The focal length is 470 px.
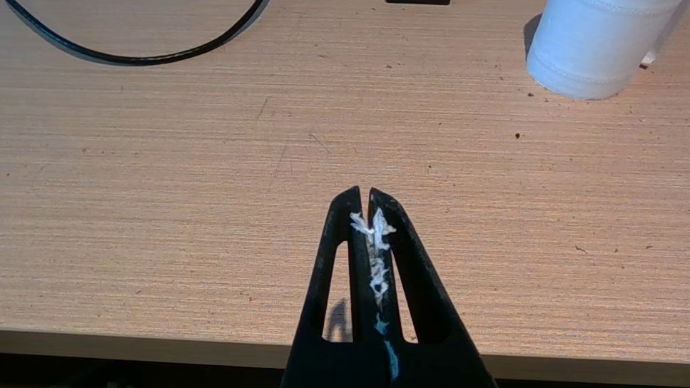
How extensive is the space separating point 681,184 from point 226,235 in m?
0.293

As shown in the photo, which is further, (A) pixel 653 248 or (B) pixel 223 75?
(B) pixel 223 75

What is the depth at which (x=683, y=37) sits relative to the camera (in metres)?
0.399

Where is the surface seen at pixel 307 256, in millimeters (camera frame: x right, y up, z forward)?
(-22, -36, 261)

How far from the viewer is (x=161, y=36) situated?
1.214 ft

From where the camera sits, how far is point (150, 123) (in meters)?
0.316

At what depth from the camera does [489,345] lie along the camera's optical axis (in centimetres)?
23.8

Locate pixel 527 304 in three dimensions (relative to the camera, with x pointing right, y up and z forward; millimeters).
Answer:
(100, -61, 255)

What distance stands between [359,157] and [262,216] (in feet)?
0.253

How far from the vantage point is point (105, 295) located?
0.241 metres

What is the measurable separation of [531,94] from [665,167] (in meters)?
0.101

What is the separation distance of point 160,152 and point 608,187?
29.2 cm

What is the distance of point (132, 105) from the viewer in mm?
325

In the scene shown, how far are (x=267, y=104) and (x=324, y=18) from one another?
10.9 cm

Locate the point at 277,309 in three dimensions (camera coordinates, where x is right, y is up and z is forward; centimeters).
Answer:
(-3.7, -6.2, 24.3)

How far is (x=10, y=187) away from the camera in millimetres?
277

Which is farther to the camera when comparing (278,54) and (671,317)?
(278,54)

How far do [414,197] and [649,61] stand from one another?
234 millimetres

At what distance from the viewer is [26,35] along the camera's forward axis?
365 mm

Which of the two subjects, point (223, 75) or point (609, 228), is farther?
point (223, 75)

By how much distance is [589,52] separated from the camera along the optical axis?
32.5cm
